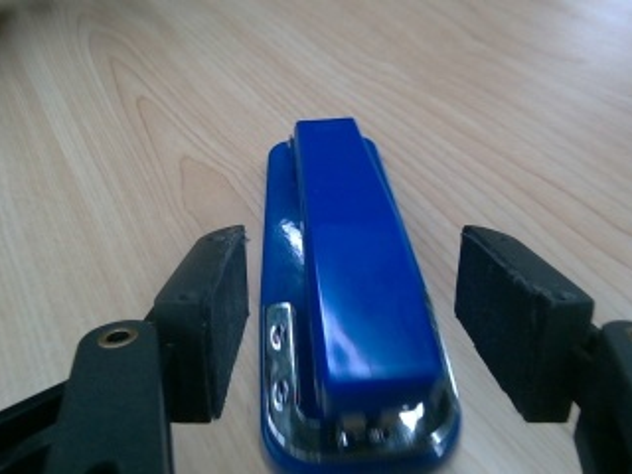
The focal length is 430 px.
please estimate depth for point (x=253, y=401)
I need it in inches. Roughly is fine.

5

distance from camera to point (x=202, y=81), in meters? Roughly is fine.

0.24

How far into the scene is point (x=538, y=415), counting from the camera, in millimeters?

73

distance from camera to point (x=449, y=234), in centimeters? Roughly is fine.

17

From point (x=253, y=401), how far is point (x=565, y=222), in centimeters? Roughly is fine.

14

